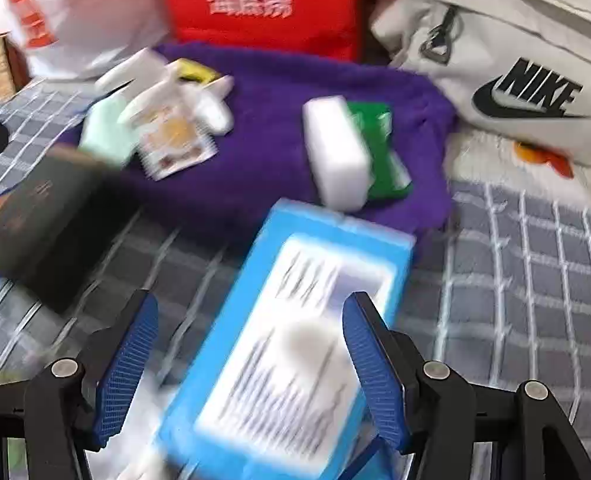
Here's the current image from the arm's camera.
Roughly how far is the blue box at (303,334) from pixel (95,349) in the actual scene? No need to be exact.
~12 centimeters.
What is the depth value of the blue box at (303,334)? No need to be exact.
~18 centimeters.
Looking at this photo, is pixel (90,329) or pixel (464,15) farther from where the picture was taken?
Pixel (464,15).
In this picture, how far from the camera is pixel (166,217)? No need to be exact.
~28 centimeters.
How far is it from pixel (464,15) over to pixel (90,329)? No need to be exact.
~42 centimeters.
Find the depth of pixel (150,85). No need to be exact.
~29 centimeters.
